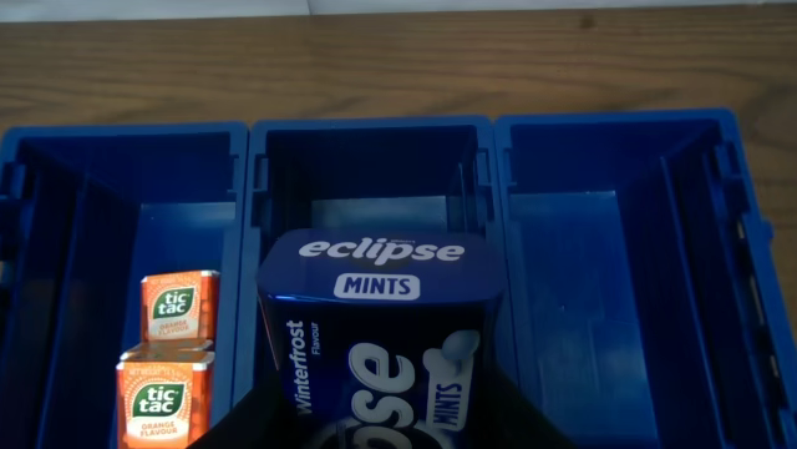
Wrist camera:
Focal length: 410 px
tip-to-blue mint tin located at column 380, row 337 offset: Left: 0.002 metres, up: 0.033 metres, back: 0.029 metres.
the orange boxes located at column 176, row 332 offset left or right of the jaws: Left: 0.112 metres.
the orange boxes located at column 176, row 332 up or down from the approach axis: Down.
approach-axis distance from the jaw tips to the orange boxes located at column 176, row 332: 0.079 metres.
